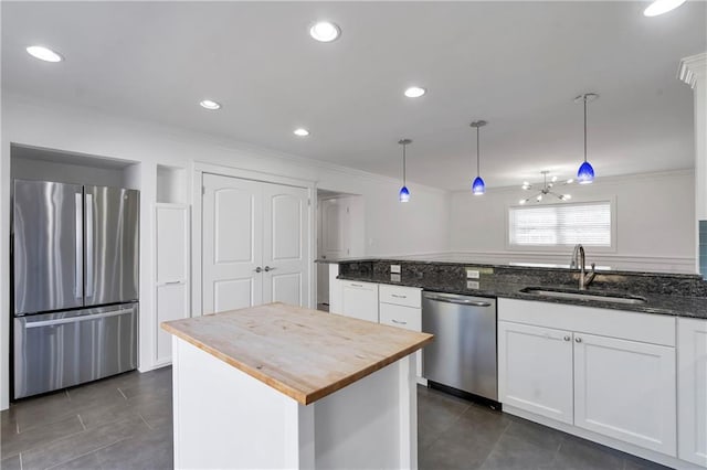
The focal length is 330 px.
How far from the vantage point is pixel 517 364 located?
2318mm

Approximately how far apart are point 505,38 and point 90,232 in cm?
351

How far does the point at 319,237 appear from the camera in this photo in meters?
6.29

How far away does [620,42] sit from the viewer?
1.88m

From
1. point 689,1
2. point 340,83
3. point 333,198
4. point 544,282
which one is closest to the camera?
point 689,1

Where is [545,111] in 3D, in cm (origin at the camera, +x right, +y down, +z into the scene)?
(171, -110, 291)

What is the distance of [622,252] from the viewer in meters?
6.04

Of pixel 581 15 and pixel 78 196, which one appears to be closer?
pixel 581 15

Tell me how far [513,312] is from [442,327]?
59 cm

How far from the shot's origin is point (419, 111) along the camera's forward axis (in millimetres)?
2930

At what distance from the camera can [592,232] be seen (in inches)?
252

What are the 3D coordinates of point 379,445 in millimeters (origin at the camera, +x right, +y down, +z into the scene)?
(104, 840, 1303)

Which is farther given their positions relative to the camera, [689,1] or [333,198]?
[333,198]

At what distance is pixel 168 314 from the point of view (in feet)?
10.8

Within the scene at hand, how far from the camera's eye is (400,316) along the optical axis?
9.81ft

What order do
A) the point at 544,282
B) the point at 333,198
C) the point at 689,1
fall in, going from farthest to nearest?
the point at 333,198, the point at 544,282, the point at 689,1

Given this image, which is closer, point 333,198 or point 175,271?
point 175,271

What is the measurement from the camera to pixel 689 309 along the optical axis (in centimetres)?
181

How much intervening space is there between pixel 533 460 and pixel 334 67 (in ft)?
8.83

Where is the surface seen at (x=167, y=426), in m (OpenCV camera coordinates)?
(-1.28, 1.32, 2.25)

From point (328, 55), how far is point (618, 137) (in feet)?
11.6

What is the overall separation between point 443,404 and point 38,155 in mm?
4126

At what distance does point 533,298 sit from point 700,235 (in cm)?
108
